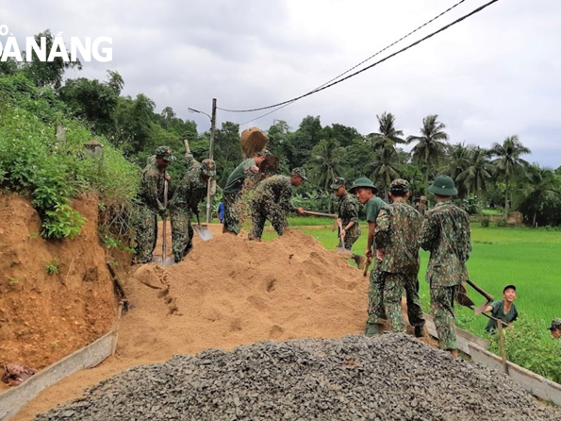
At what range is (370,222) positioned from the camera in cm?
529

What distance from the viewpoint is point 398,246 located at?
480cm

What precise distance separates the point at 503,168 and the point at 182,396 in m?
45.9

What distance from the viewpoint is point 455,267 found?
447 cm

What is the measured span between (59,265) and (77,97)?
1807 cm

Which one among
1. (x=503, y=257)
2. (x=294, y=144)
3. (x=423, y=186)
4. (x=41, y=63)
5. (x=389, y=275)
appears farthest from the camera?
(x=294, y=144)

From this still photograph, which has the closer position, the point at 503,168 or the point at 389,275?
the point at 389,275

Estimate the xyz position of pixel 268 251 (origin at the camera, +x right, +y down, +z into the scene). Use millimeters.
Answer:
(-177, 592, 6617)

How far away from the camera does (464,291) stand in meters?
4.83

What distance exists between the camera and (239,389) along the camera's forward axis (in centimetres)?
322

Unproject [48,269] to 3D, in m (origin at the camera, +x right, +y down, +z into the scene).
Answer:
(-2.07, 0.53, 4.10)

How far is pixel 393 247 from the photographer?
4.81 meters

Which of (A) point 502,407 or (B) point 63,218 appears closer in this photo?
(A) point 502,407

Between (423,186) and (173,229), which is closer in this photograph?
(173,229)

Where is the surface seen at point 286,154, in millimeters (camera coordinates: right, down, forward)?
(601, -5970, 48782)

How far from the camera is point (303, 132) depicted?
2151 inches

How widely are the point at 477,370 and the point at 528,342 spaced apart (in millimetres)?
1123

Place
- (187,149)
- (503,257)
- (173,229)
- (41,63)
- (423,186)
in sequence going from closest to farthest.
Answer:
(173,229) → (187,149) → (503,257) → (41,63) → (423,186)

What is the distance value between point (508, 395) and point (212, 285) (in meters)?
3.55

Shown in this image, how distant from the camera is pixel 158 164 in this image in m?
6.87

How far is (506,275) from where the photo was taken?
1248 centimetres

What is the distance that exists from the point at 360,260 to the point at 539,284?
18.9 ft

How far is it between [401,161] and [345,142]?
12.6 m
